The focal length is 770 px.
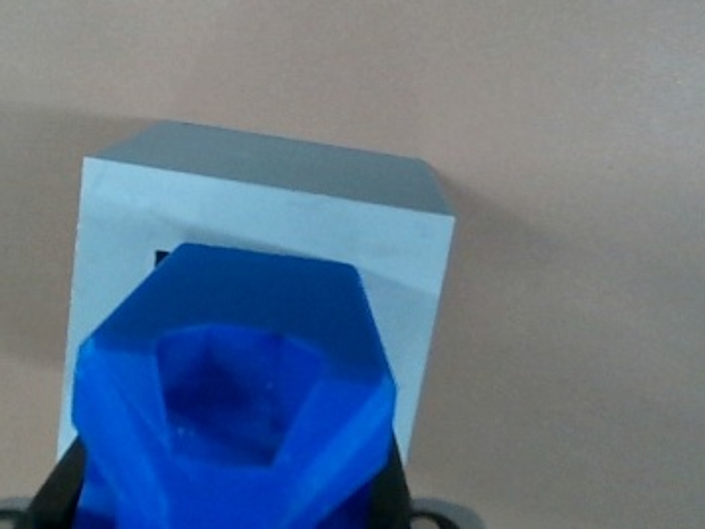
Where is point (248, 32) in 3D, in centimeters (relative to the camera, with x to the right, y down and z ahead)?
(-3.4, -7.7, 24.5)

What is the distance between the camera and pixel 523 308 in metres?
0.275

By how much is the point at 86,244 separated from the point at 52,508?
0.082 metres

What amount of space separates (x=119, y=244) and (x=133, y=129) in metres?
0.083

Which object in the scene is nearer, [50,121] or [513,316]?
[50,121]

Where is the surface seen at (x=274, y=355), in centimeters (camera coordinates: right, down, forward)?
(-1.3, 1.5, 12.8)

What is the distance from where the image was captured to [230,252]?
0.594 ft

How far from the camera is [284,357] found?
12.8cm

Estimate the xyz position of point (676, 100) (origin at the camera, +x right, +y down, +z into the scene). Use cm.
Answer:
(10.6, -5.5, 25.5)

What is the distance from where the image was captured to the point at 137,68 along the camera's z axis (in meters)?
0.247

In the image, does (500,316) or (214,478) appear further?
(500,316)

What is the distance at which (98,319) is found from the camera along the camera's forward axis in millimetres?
188

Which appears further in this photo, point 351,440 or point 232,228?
point 232,228

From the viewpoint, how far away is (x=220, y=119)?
254mm

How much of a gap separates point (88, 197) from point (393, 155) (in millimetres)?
113

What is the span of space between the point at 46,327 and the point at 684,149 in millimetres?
231

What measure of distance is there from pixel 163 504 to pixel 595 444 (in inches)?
8.74

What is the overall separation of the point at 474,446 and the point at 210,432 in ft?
0.635

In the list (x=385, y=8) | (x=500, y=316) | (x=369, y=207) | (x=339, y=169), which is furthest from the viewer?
(x=500, y=316)

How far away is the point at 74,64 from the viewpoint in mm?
246

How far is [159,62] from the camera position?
247 mm

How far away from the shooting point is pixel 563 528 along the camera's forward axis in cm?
30.1

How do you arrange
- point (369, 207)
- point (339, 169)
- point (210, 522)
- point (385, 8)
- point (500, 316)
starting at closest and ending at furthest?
point (210, 522) < point (369, 207) < point (339, 169) < point (385, 8) < point (500, 316)
